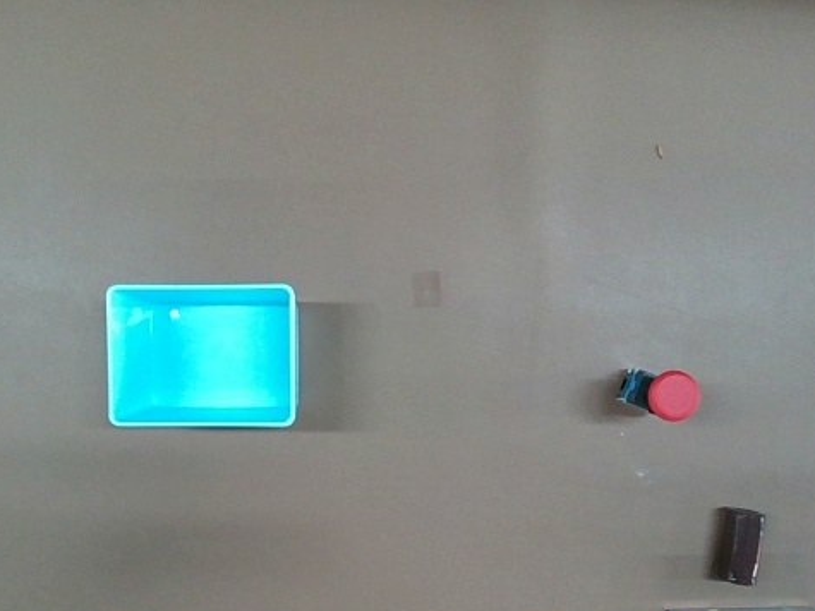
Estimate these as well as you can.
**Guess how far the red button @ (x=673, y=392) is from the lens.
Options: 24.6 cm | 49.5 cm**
49.5 cm

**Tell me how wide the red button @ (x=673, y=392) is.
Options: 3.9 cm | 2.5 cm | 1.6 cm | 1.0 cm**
3.9 cm

